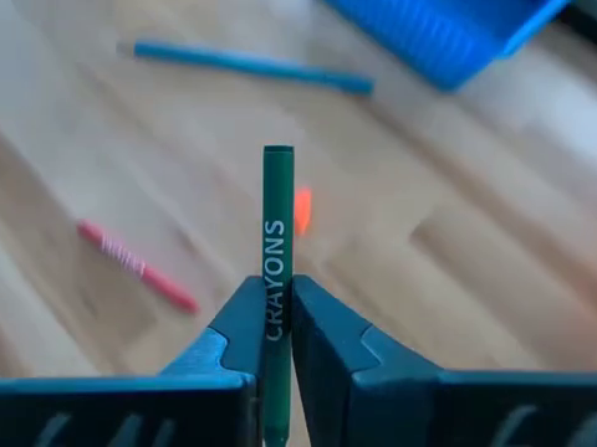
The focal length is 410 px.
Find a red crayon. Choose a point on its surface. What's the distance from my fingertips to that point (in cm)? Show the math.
Where the fingertips would meet: pixel (281, 292), depth: about 10.9 cm
Red crayon: pixel (133, 265), depth: about 23.3 cm
Forward = object depth - fingertip depth = 23.3 - 10.9 = 12.4 cm
Right of the fingertips: about -7.3 cm
Down from the fingertips: about 0.5 cm
Distance = sqrt(forward^2 + right^2 + down^2) = sqrt(12.4^2 + (-7.3)^2 + 0.5^2) = 14.4 cm
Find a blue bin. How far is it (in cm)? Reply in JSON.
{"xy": [447, 35], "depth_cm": 22.0}
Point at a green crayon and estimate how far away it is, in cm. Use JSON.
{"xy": [277, 154], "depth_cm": 9.8}
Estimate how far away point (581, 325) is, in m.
0.21
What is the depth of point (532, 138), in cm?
24.4
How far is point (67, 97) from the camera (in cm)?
26.5
